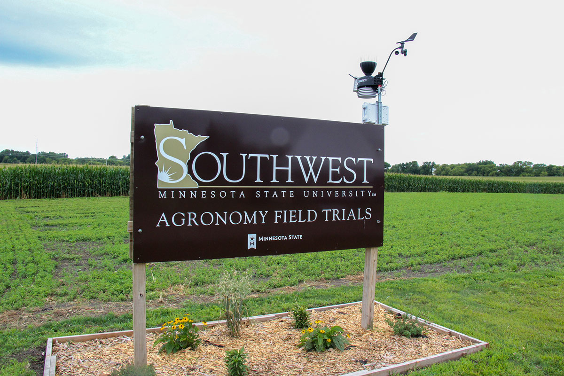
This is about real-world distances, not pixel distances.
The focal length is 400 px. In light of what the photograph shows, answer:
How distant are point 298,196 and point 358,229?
86 centimetres

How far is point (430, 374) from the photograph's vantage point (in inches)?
137

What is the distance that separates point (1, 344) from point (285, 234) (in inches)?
120

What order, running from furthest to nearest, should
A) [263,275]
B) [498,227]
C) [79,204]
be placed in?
1. [79,204]
2. [498,227]
3. [263,275]

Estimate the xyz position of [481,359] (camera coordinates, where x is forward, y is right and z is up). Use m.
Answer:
(3.81, 1.90, -1.64)

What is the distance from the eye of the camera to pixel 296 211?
158 inches

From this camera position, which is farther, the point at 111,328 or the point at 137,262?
the point at 111,328

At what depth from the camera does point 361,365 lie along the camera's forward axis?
3.58m

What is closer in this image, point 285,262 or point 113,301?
point 113,301

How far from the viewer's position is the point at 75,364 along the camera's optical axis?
11.4 feet

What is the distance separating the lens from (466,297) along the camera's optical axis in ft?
19.4

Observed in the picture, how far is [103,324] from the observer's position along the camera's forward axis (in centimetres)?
462

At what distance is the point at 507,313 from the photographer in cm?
527

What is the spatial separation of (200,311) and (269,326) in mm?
1044

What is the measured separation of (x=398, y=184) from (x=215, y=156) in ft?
124

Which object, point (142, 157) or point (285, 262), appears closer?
point (142, 157)

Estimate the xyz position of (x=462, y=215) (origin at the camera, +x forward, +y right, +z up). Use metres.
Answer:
(15.15, 6.87, -1.06)

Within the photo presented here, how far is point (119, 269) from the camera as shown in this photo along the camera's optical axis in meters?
6.96

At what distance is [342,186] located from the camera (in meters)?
4.26

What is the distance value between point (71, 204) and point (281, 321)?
16017 millimetres

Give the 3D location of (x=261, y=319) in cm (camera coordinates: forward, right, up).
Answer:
(455, -23, -151)

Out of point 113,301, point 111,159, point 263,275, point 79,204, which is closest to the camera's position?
point 113,301

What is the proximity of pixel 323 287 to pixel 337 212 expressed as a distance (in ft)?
7.92
